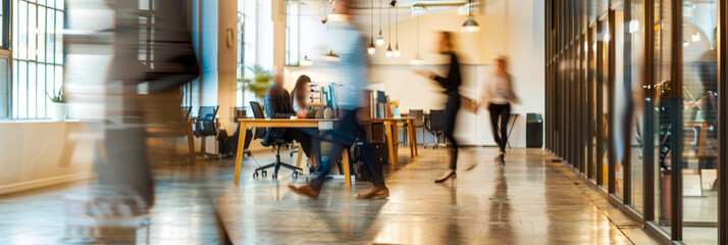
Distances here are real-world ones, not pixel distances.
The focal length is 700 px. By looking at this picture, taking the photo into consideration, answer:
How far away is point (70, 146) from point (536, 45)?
11.0 meters

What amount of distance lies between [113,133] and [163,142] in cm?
20

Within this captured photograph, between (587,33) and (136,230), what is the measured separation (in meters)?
5.18

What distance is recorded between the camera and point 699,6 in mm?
2824

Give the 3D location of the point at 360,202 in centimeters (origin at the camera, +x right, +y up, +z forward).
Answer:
(-3, -57, 500)

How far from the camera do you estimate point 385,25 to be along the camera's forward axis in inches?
679

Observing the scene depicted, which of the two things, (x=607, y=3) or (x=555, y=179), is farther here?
(x=555, y=179)

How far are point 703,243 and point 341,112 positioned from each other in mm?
2771

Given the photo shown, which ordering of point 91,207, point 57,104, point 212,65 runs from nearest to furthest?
point 212,65, point 91,207, point 57,104

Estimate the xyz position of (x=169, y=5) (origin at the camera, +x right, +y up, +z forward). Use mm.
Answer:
(-572, 344, 2074)

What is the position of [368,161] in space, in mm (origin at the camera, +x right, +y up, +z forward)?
(34, -291, 5227)

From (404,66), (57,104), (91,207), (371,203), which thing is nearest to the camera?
(91,207)

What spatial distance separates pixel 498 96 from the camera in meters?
7.44

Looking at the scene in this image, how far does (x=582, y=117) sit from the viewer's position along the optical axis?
7129 millimetres

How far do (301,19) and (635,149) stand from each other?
12.3 m

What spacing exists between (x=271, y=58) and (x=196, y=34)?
780 centimetres

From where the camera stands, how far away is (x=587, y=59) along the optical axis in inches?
265

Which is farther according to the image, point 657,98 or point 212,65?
point 657,98

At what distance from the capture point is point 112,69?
2.15 metres

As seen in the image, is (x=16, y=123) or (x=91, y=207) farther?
(x=16, y=123)

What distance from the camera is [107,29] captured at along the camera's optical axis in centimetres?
211

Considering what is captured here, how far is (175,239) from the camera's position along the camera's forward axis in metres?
3.38

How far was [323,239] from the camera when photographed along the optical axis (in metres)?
3.44
